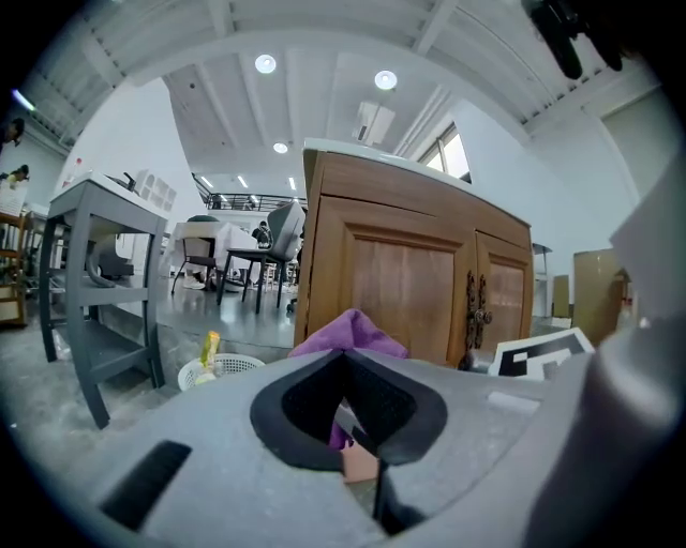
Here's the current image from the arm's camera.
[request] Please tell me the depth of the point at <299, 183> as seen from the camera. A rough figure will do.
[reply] The distance from the camera to the point at <299, 183> is 561cm.
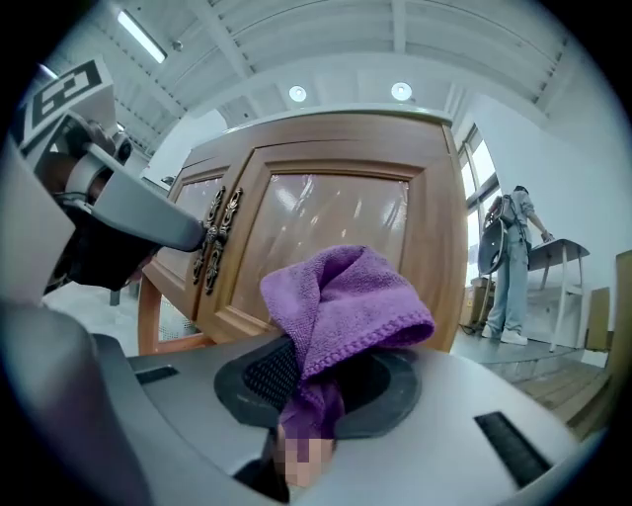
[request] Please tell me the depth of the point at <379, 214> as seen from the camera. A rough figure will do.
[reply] The distance from the camera to the point at <379, 214> is 14cm.
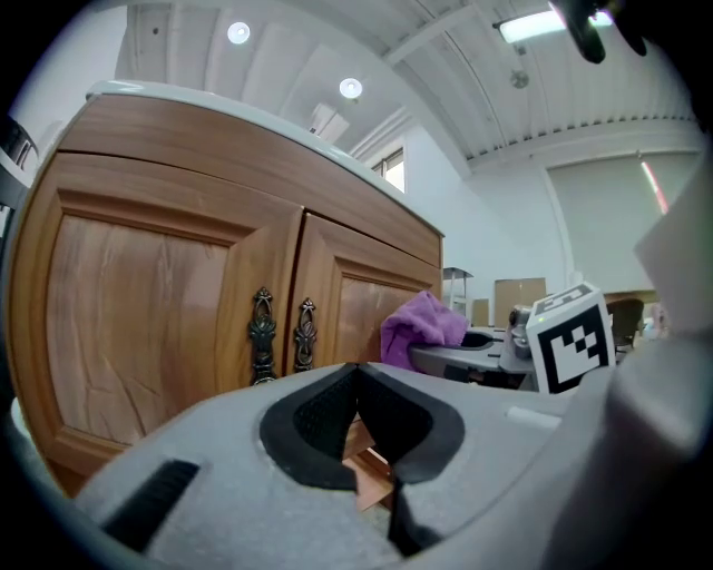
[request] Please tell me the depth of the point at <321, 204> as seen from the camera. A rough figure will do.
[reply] The distance from the camera to the point at <321, 204> is 16cm.
